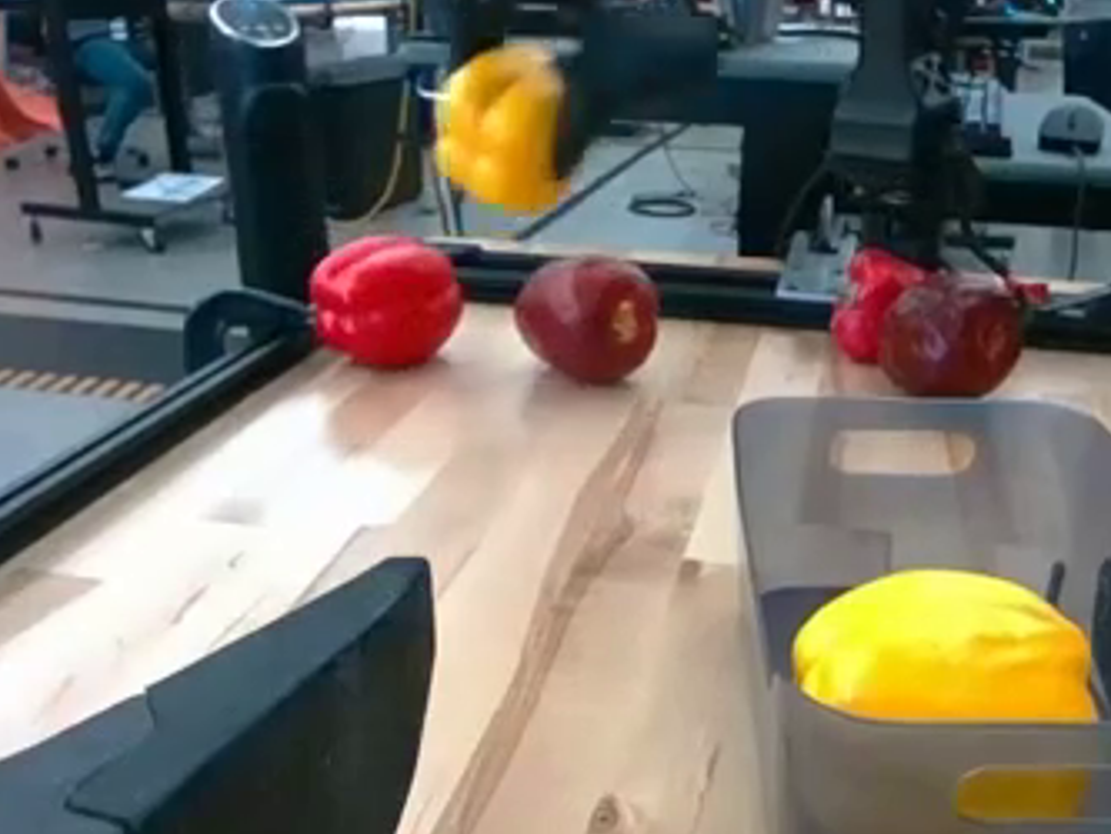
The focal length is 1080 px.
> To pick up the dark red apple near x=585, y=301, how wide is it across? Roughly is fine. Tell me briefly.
To grasp the dark red apple near x=585, y=301, the gripper must open about 0.08 meters.
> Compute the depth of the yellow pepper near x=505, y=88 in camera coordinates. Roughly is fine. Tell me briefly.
From where the picture was taken, the yellow pepper near x=505, y=88 is about 0.50 meters away.
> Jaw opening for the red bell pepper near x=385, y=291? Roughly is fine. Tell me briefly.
To fit around the red bell pepper near x=385, y=291, the fingers should spread 0.09 meters.
